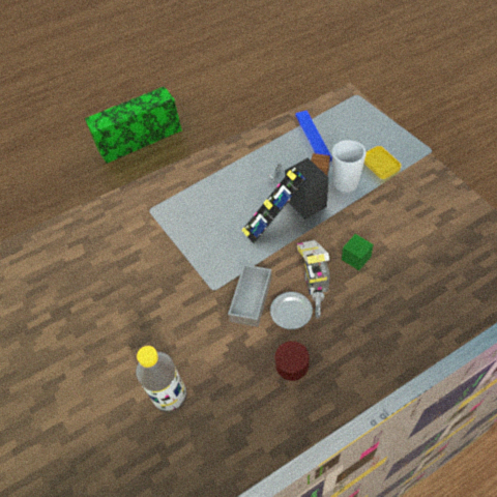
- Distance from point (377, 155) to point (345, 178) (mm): 156 mm
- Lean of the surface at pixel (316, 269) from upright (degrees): 90°
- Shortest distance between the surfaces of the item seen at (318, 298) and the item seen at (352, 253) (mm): 98 mm
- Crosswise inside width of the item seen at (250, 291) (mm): 53 mm
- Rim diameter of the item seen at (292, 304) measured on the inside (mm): 75 mm
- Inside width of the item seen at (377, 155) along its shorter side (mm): 57 mm
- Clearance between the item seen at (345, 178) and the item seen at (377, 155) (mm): 46 mm
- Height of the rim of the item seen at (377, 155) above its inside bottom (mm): 10 mm
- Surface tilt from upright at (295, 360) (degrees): 90°
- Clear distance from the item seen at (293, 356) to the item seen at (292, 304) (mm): 37 mm
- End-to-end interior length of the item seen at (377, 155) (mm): 81 mm
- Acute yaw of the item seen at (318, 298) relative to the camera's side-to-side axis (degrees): 85°
